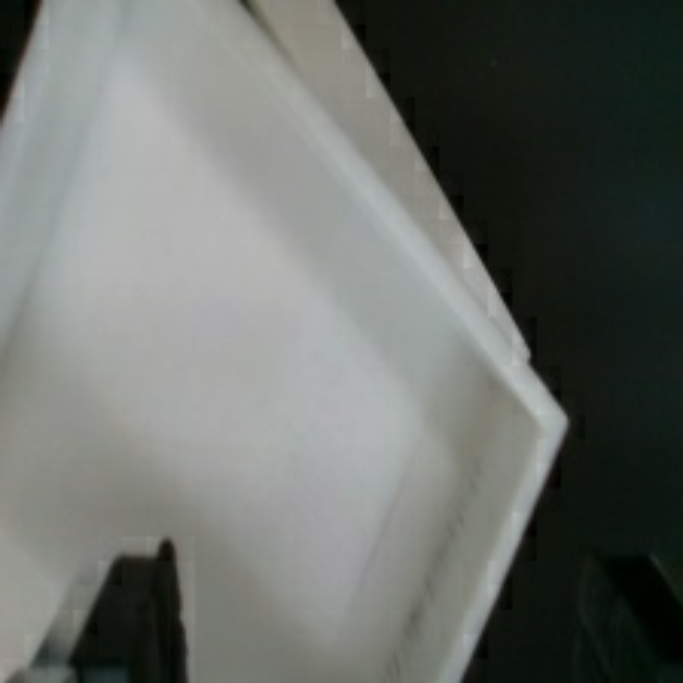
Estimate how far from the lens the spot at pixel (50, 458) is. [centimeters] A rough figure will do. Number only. 13
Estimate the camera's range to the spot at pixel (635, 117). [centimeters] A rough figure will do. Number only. 18
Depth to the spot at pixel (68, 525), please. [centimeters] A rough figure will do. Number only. 13
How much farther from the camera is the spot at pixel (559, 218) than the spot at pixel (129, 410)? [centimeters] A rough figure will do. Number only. 6
